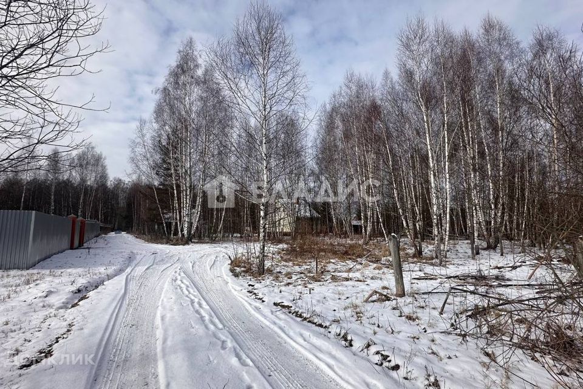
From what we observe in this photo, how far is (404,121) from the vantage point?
10633mm

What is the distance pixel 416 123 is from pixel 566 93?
7.33 metres

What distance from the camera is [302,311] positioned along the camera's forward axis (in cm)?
440

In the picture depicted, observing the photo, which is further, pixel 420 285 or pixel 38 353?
pixel 420 285

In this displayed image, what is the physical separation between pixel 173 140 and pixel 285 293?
14673 mm

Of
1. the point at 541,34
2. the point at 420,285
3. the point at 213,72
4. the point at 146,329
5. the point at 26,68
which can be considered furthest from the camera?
the point at 541,34

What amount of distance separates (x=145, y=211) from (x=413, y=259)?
94.2ft

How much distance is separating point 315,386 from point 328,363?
1.31 ft

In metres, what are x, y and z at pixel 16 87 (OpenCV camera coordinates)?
(-2.58, -1.01, 2.48)

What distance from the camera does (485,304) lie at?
4.14m

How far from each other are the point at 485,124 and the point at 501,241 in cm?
595

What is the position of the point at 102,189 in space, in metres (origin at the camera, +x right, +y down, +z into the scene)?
(-31.08, -0.85, 43.56)

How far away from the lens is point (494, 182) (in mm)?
3475

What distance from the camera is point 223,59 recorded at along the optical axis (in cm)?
735

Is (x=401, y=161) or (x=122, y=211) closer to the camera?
(x=401, y=161)

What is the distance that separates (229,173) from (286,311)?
13.7 ft

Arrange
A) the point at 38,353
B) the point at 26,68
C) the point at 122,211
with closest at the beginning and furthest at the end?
1. the point at 26,68
2. the point at 38,353
3. the point at 122,211

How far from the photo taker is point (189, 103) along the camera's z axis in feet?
53.1

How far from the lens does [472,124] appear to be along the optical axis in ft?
36.9

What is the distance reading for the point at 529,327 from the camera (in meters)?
2.38

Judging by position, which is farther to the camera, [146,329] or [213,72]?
[213,72]

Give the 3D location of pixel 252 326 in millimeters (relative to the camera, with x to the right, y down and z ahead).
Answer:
(-564, 1924, 3867)

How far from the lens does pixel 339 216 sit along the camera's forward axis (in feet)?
62.1
